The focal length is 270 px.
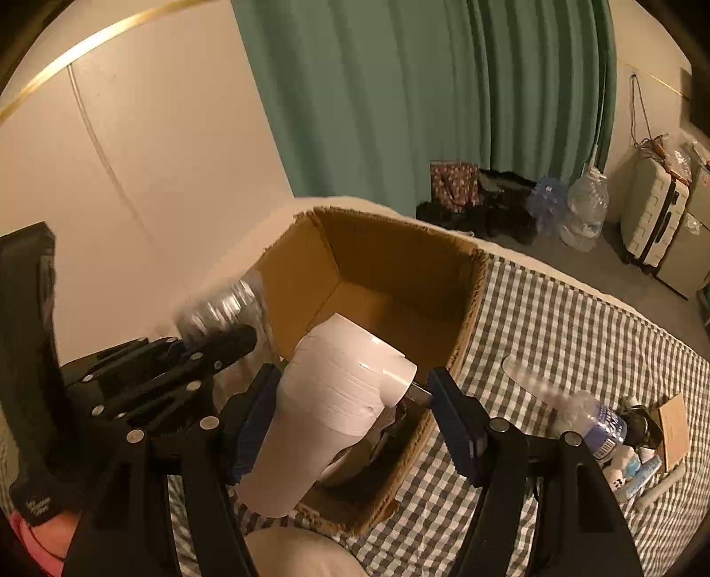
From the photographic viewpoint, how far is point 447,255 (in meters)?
0.253

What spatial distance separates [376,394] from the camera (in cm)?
9.1

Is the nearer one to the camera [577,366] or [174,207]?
[577,366]

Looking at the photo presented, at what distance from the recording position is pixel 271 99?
0.526 m

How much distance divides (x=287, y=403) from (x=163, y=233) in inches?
17.75

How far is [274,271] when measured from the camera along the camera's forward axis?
0.300m

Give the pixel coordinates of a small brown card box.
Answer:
(674, 425)

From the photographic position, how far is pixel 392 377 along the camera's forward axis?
9.2 centimetres

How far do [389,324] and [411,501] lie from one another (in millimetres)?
222

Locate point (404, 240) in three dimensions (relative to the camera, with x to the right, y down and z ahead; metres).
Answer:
(0.051, -0.059, 0.276)

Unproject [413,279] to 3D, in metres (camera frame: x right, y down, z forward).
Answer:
(0.068, -0.022, 0.316)

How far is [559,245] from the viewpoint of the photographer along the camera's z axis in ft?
3.631

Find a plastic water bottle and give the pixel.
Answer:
[594, 422]

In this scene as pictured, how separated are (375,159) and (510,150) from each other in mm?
1262

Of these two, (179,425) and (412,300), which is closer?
(179,425)

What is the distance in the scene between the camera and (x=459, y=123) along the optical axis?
1.255 meters

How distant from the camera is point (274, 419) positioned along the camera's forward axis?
9.9 cm

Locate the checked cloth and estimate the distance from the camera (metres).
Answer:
(554, 320), 0.302 metres

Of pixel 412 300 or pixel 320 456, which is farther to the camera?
pixel 412 300

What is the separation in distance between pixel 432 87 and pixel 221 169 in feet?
3.516

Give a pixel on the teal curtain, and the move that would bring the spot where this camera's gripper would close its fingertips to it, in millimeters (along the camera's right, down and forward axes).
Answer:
[421,88], offset (279, -921, 757)
